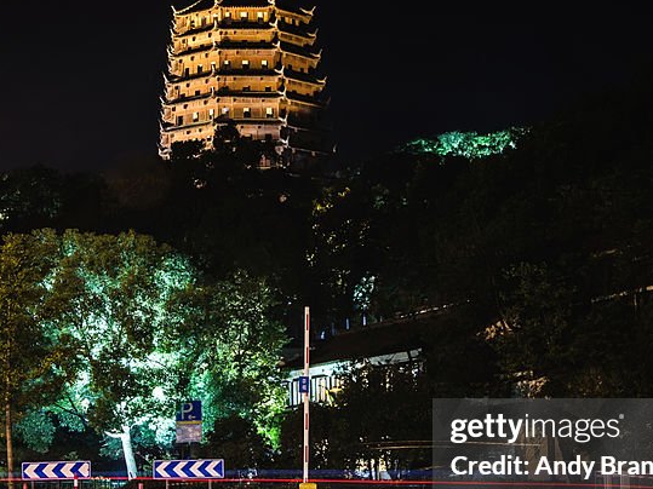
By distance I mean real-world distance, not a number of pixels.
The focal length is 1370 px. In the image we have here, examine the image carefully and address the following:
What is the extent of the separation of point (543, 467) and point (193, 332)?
17.3m

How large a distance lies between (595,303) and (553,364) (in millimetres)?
4262

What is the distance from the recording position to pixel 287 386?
69219mm

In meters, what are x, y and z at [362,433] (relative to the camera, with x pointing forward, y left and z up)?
(54.35, -1.45, -7.57)

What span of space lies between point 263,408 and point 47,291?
10.9 m

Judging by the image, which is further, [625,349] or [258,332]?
[258,332]

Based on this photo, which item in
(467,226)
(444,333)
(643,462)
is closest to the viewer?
(643,462)

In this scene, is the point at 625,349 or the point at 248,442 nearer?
the point at 625,349

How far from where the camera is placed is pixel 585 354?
1862 inches

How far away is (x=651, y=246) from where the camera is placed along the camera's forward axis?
5000 cm

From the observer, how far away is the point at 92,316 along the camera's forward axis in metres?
58.9

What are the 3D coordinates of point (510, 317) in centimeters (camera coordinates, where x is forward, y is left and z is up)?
(5107, -687, -274)

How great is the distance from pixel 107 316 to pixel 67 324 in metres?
1.74

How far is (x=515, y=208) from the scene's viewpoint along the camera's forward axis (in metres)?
55.5

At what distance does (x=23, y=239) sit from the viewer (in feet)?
194

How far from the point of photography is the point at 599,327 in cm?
4828

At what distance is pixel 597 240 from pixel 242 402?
1714cm

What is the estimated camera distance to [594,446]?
154 ft

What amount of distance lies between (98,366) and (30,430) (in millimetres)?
7385

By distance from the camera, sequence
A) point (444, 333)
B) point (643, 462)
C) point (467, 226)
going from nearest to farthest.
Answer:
point (643, 462)
point (444, 333)
point (467, 226)

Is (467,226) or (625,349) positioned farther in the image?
(467,226)

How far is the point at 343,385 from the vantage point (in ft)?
188

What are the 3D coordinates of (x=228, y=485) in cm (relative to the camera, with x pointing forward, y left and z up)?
(5106, 369, -909)
